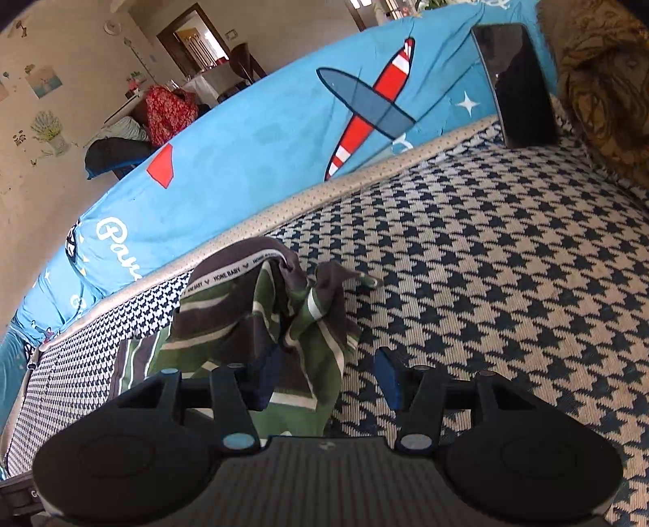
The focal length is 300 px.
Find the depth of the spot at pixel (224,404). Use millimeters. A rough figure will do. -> 69
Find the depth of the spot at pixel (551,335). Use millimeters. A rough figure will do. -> 148
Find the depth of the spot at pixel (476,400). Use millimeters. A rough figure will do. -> 74
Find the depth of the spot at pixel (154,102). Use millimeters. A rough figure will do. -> 1400
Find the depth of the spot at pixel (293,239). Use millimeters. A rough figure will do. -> 342
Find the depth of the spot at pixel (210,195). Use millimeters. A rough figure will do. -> 397
